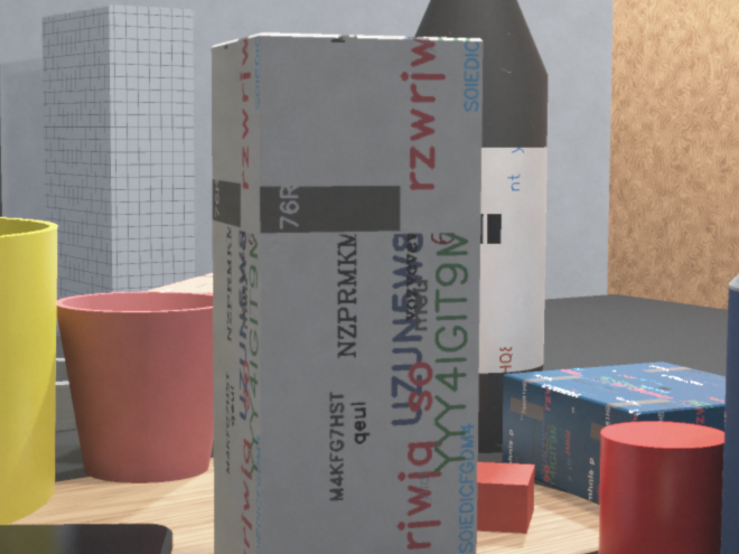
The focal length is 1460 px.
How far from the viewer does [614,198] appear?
1436 mm

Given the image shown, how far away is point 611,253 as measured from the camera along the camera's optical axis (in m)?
1.442

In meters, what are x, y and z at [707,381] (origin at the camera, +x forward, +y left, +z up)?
(0.666, -0.153, -0.047)

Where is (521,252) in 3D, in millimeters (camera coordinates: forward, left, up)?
(718, -74, 12)

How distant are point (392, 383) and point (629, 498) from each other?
105mm

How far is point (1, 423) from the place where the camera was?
57.4 centimetres

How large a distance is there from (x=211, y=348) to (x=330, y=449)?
7.90 inches

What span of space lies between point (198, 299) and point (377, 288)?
254 mm

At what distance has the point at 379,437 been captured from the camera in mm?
468

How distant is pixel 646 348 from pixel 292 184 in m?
0.669

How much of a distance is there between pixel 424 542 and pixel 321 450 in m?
0.048

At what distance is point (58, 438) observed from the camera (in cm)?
75.2

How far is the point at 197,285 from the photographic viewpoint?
77.4cm

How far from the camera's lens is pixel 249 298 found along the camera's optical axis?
1.528 ft

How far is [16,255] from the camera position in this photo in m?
0.575

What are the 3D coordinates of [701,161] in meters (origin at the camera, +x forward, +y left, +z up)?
(1.336, -0.303, 0.105)

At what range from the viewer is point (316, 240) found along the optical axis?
1.494 ft
